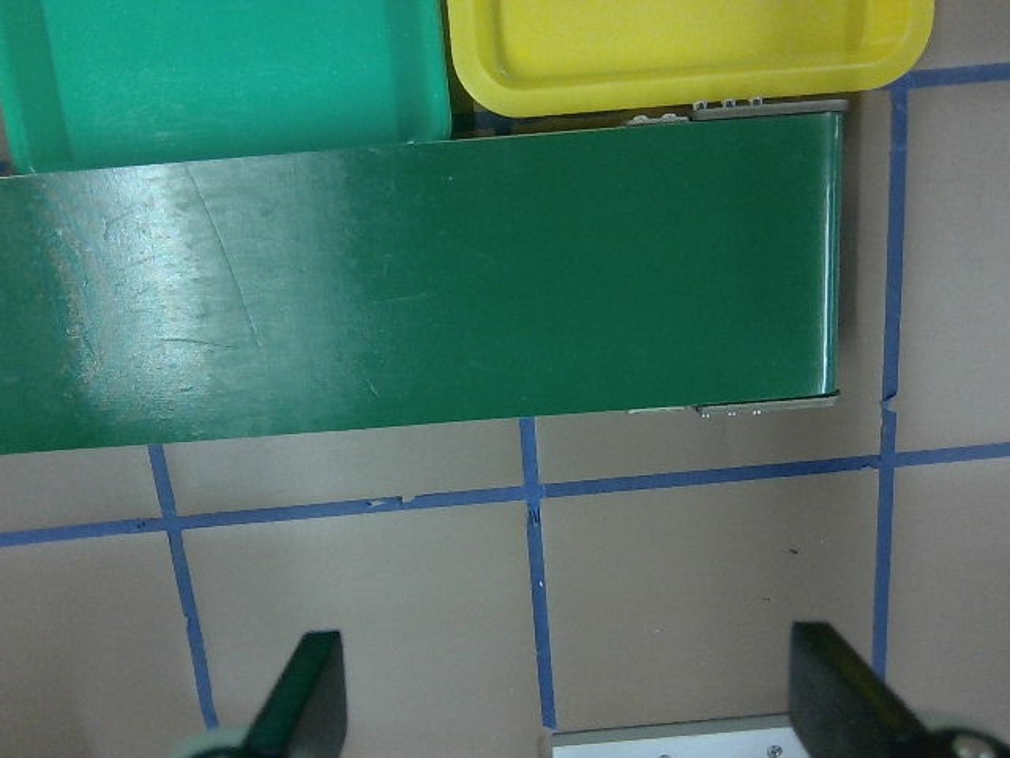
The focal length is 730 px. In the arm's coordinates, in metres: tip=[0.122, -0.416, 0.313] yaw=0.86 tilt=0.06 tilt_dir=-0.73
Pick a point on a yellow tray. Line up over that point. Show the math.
Yellow tray: pixel (527, 56)
Where the gripper would land: (530, 405)
Error right in the image ≈ 0.004 m
Error up in the image ≈ 0.196 m
Image right, in the arm's axes = (cos(yaw), sin(yaw)) = (cos(0.86), sin(0.86)) = (0.652, 0.758)
Image up, in the arm's axes = (-sin(yaw), cos(yaw)) = (-0.758, 0.652)
Move = error right · image right + error up · image up = 0.004 · (0.652, 0.758) + 0.196 · (-0.758, 0.652) = (-0.146, 0.131) m
Target = tip + move = (0.122, -0.416) + (-0.146, 0.131) = (-0.024, -0.285) m
Length of the move = √((-0.146)² + 0.131²) = 0.196 m
Lined up before the move (within 0.02 m)? 0.196 ≥ 0.02, so no
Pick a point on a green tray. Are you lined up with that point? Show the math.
Green tray: pixel (111, 82)
Where the gripper would land: (530, 405)
Error right in the image ≈ -0.240 m
Error up in the image ≈ 0.189 m
Image right, in the arm's axes = (cos(yaw), sin(yaw)) = (cos(0.86), sin(0.86)) = (0.652, 0.758)
Image up, in the arm's axes = (-sin(yaw), cos(yaw)) = (-0.758, 0.652)
Move = error right · image right + error up · image up = -0.240 · (0.652, 0.758) + 0.189 · (-0.758, 0.652) = (-0.300, -0.059) m
Target = tip + move = (0.122, -0.416) + (-0.300, -0.059) = (-0.178, -0.475) m
Length of the move = √((-0.300)² + (-0.059)²) = 0.306 m
Lined up (within 0.02 m)? 0.306 ≥ 0.02, so no
